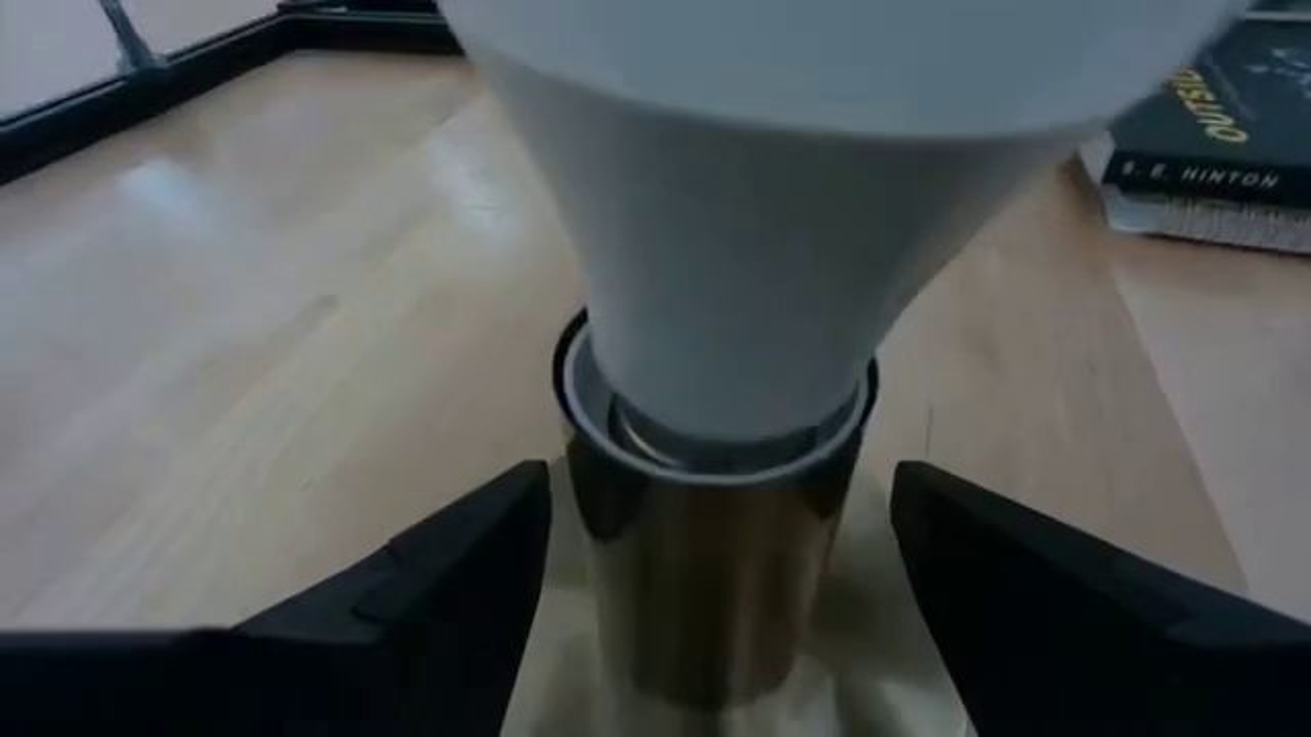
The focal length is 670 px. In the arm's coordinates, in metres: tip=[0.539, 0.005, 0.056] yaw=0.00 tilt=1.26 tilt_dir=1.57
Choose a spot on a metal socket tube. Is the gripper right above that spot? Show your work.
Metal socket tube: at (707, 541)
Spot straight below the gripper: (708, 648)
Gap right in the image ≈ -0.003 m
Gap up in the image ≈ -0.017 m (measured in the arm's xy plane; from this camera angle, the point appears above the landing spot)
Image right, in the arm's axes = (cos(yaw), sin(yaw)) = (cos(0.00), sin(0.00)) = (1.000, 0.000)
Image up, in the arm's axes = (-sin(yaw), cos(yaw)) = (0.000, 1.000)
Move = gap right × image right + gap up × image up = -0.003 × (1.000, 0.000) + (-0.017) × (0.000, 1.000) = (-0.003, -0.017) m
New position = tip + move = (0.539, 0.005) + (-0.003, -0.017) = (0.536, -0.012) m
Distance to move = √((-0.003)² + (-0.017)²) = 0.017 m
Lined up (within 0.02 m)? 0.017 < 0.02, so yes
